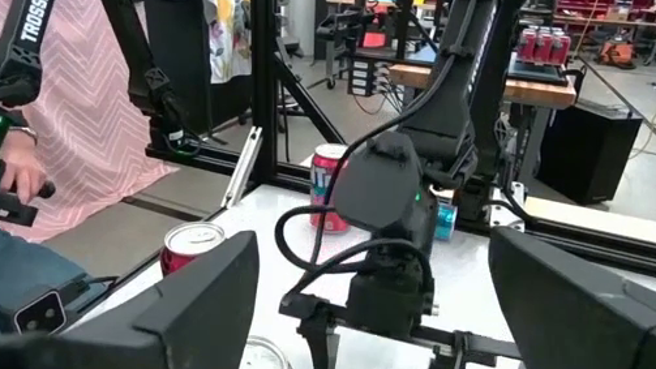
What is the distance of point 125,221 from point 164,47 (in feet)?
3.848

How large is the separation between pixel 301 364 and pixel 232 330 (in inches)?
14.73

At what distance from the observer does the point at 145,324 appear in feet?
0.199

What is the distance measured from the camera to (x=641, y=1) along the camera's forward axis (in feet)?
13.996

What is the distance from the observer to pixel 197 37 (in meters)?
2.884

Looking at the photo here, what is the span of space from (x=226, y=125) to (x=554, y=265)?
340.6 cm

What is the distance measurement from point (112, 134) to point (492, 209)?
2185mm

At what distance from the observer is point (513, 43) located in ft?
1.720

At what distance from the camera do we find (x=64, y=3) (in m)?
1.932

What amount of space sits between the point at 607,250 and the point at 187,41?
2.800m

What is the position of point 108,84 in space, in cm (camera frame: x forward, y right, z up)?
(222.0, -115.0, 52.8)

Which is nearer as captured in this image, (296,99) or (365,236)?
(365,236)

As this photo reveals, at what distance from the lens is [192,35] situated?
284.2cm

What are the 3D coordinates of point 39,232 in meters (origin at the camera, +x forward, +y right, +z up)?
(2.028, -1.383, -0.231)

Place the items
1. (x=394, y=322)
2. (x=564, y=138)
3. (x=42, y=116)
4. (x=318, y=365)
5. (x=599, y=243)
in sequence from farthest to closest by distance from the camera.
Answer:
(x=564, y=138), (x=42, y=116), (x=599, y=243), (x=318, y=365), (x=394, y=322)

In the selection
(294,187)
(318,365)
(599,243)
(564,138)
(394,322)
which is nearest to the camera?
(394,322)

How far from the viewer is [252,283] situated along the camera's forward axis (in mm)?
96

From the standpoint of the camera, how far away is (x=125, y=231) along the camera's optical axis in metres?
2.126

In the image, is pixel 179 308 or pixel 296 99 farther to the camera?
pixel 296 99

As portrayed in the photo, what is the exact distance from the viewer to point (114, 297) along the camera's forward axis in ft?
1.615

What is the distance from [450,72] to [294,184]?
43.5 centimetres

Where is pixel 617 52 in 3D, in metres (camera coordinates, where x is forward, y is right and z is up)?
(4.649, 3.225, 1.468)

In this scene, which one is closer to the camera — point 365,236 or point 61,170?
point 365,236
